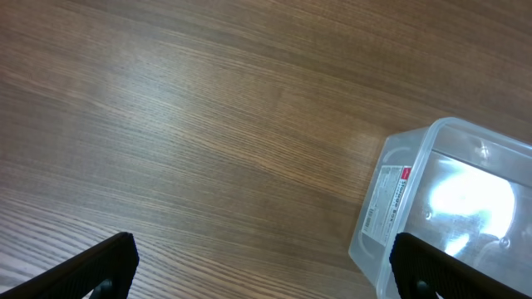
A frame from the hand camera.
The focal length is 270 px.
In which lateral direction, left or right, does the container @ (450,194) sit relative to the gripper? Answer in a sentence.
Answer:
With respect to the fingers, the container is located on the right.
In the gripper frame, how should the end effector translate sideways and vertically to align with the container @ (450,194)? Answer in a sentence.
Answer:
The in-plane displacement from the gripper axis to the container @ (450,194) amounts to 240 mm right and 134 mm down.
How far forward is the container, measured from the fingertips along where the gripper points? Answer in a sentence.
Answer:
Along the gripper's pointing direction, the container lies ahead of the fingertips by 219 mm.
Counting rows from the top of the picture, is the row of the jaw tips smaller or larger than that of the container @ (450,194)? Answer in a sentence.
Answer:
The row number is larger for the jaw tips.
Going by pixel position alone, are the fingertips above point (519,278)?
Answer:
Yes.
